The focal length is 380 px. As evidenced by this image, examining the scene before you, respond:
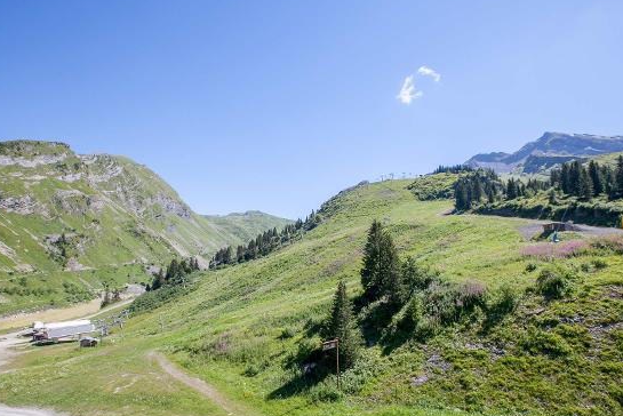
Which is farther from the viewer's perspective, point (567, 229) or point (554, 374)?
point (567, 229)

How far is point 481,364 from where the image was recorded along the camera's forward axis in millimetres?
26393

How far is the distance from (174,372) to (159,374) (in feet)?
5.34

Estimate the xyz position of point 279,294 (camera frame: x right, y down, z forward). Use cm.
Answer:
(-662, 1811, 7857)

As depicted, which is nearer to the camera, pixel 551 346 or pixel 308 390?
pixel 551 346

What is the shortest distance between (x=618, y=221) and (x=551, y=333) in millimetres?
56327

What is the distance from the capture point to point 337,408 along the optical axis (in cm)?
2696

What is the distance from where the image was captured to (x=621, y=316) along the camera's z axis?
25744mm

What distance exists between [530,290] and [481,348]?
25.0ft

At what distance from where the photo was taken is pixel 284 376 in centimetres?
3497

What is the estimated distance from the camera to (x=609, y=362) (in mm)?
22785

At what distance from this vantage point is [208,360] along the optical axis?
46364 mm

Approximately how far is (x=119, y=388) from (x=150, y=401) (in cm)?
814

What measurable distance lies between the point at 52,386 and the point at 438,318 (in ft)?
152

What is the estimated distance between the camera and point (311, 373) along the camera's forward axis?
33.5 metres

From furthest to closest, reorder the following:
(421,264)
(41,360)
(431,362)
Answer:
(41,360)
(421,264)
(431,362)

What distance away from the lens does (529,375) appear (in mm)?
24049

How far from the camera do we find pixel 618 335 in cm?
2437

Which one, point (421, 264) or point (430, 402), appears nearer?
point (430, 402)

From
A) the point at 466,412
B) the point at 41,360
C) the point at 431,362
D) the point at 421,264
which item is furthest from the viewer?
the point at 41,360

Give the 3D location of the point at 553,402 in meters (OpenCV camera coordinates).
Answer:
(14.18, 11.43, 21.65)

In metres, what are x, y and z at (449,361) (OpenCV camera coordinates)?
(10.40, 11.59, 28.01)

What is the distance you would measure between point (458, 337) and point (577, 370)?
331 inches
